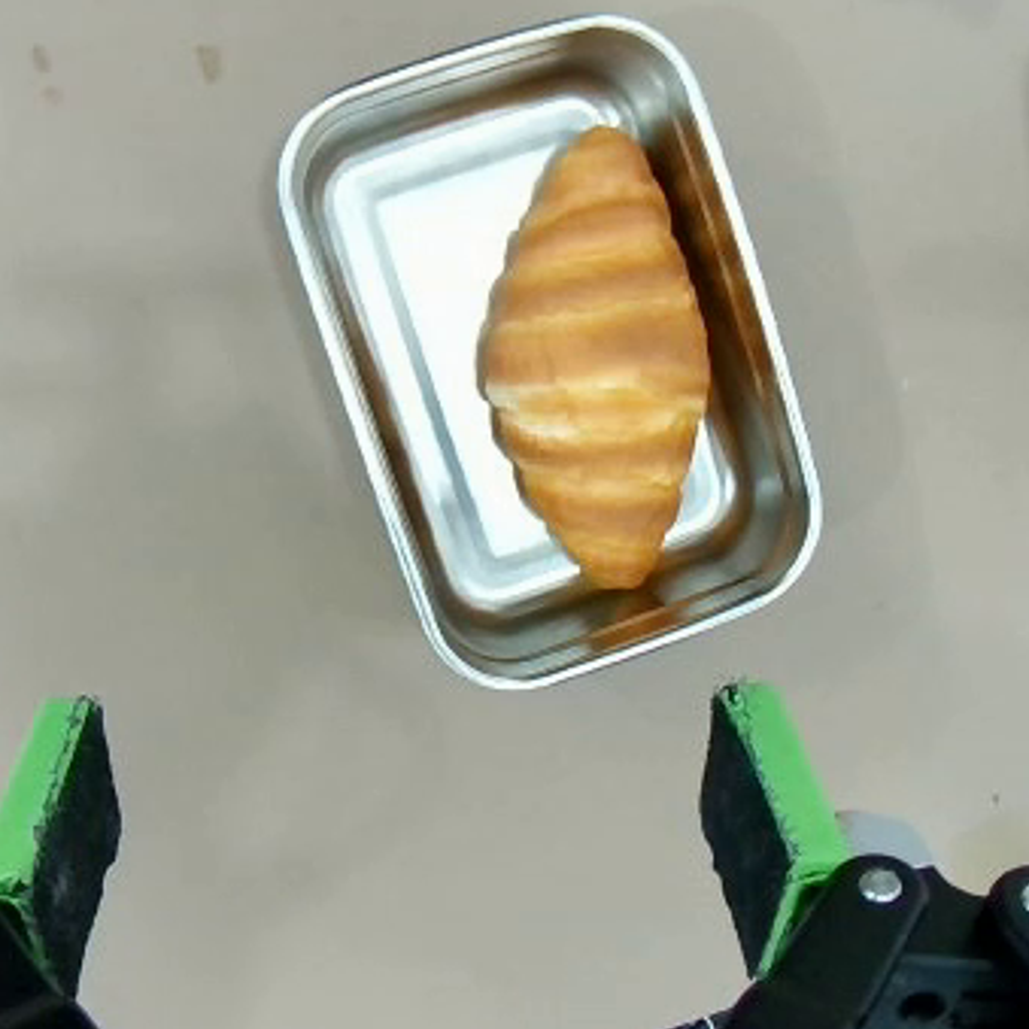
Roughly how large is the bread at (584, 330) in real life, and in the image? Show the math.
Physical span ~ 12.8 cm
Opposite edges: (542, 181), (652, 566)
Span in the image = sqrt((652 - 542)**2 + (566 - 181)**2) = 400 px
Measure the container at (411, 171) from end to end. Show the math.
Physical span ~ 19.1 cm
Opposite edges: (458, 53), (654, 644)
Span in the image = sqrt((654 - 458)**2 + (644 - 53)**2) = 623 px
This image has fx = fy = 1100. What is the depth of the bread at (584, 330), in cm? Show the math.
Depth = focal length * physical span / span in the image = 1100 * 12.8 / 400 = 35.2 cm
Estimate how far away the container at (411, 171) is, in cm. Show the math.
Depth = focal length * physical span / span in the image = 1100 * 19.1 / 623 = 33.7 cm
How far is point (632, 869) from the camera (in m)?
0.387
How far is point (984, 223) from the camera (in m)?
0.363
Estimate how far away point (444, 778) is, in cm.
38.1
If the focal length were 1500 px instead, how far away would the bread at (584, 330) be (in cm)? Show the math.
Depth = focal length * physical span / span in the image = 1500 * 12.8 / 400 = 48.0 cm
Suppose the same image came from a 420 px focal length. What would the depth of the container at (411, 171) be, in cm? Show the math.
Depth = focal length * physical span / span in the image = 420 * 19.1 / 623 = 12.9 cm
